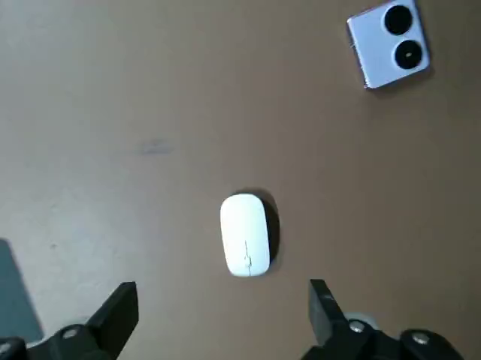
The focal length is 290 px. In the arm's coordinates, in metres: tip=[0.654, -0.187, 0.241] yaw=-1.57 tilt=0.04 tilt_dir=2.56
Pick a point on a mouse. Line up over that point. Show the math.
Mouse: pixel (244, 232)
Going straight down, the gripper lands at: (239, 198)
Offset right in the picture: about 0.006 m
Offset up in the picture: about -0.042 m
Picture right, in the arm's axes = (cos(yaw), sin(yaw)) = (cos(-1.57), sin(-1.57)) = (0.001, -1.000)
Picture up, in the arm's axes = (-sin(yaw), cos(yaw)) = (1.000, 0.001)
Move = offset right * picture right + offset up * picture up = 0.006 * (0.001, -1.000) + (-0.042) * (1.000, 0.001) = (-0.042, -0.006) m
New position = tip + move = (0.654, -0.187) + (-0.042, -0.006) = (0.612, -0.193) m
Distance to move = sqrt((-0.042)^2 + (-0.006)^2) = 0.042 m
Lined up before the move (within 0.02 m)? 0.042 >= 0.02, so no
